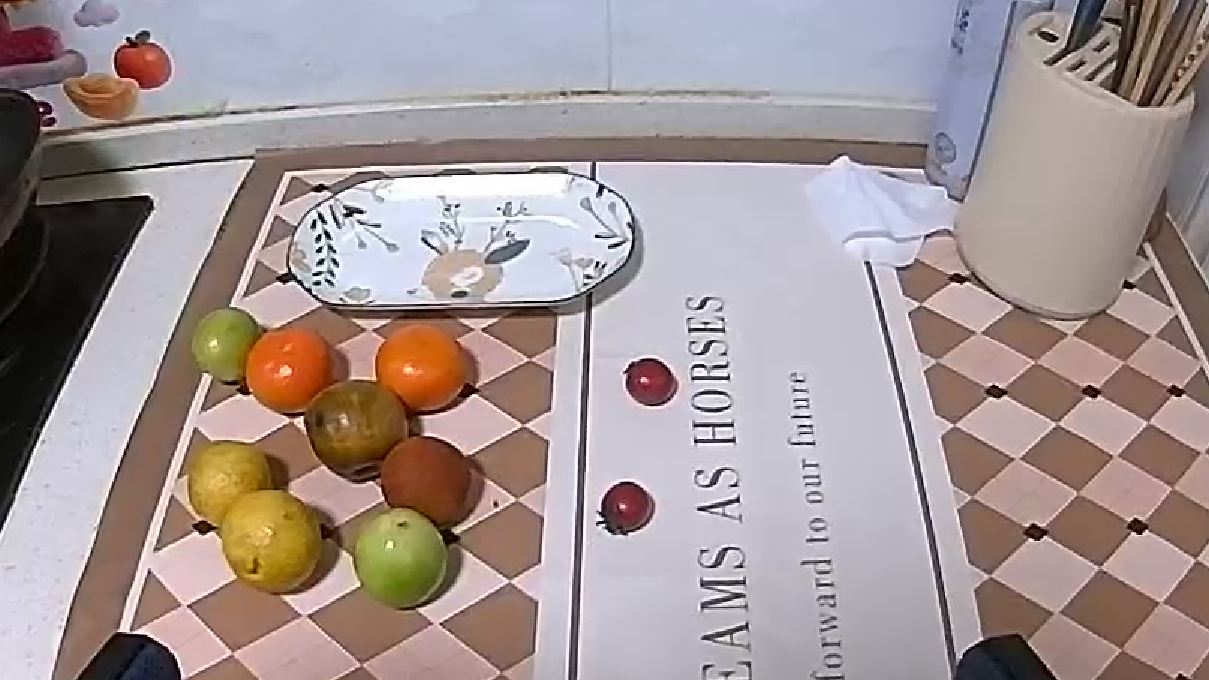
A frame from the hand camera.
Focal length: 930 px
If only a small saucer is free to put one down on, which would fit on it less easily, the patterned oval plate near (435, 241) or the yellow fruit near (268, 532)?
the patterned oval plate
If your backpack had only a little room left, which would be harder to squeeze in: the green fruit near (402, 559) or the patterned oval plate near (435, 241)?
the patterned oval plate
